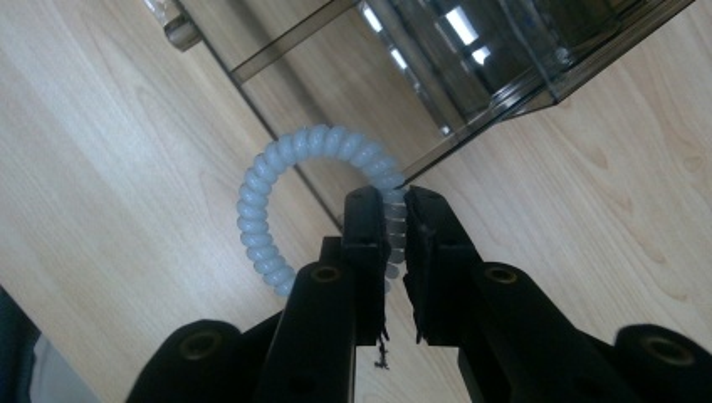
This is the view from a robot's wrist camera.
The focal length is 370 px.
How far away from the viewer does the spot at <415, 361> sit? Approximately 0.24 metres
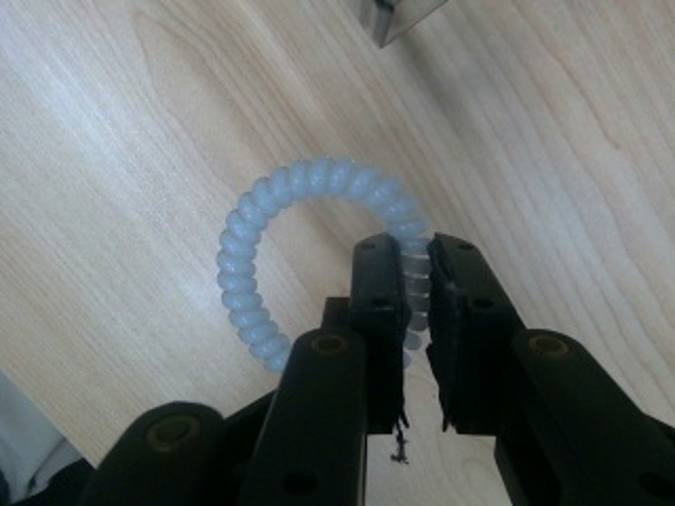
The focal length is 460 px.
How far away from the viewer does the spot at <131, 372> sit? Approximately 0.19 metres
